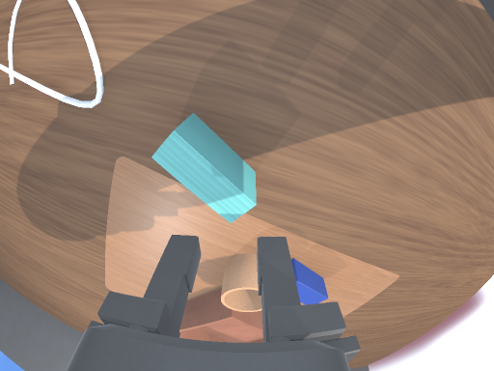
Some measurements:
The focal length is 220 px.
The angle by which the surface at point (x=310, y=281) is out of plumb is 1 degree.
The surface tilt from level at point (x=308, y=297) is 0 degrees.
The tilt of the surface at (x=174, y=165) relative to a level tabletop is 0 degrees.
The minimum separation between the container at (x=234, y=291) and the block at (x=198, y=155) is 2.8 in.
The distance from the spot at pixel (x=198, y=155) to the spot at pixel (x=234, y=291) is 6.3 in.
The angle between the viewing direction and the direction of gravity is 31 degrees.
